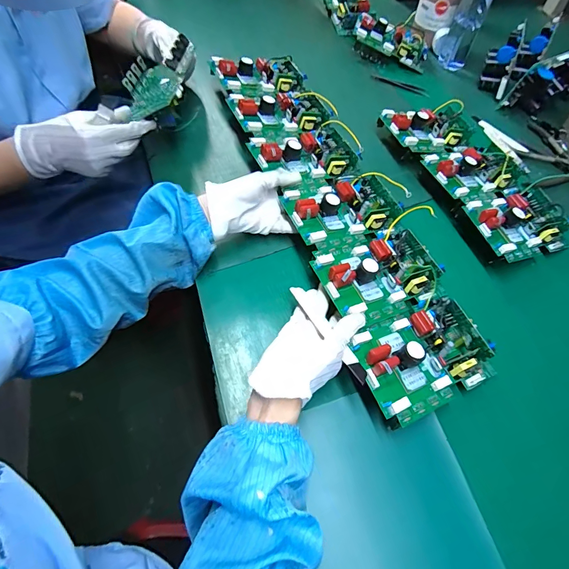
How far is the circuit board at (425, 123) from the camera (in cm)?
63.7
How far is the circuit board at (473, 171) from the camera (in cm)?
57.9
